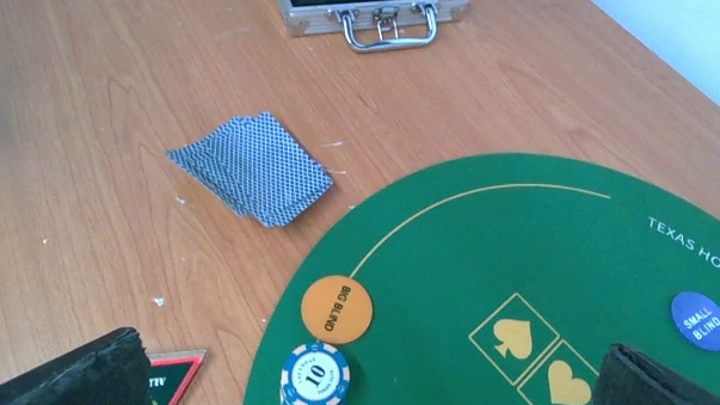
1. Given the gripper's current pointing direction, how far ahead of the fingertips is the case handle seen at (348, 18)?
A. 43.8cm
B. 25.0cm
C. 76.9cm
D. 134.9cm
A
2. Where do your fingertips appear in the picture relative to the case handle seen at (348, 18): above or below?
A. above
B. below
B
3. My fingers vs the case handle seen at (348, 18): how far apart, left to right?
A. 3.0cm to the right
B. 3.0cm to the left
B
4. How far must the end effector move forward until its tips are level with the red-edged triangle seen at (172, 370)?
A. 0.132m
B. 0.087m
A
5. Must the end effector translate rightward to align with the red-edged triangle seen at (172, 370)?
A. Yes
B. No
B
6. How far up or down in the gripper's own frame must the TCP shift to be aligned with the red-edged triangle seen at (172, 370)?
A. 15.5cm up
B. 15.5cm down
B
